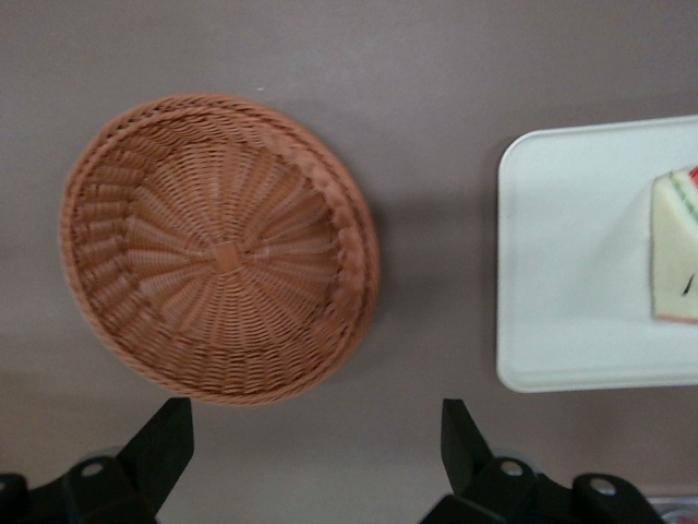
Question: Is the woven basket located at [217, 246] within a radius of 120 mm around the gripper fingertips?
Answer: no

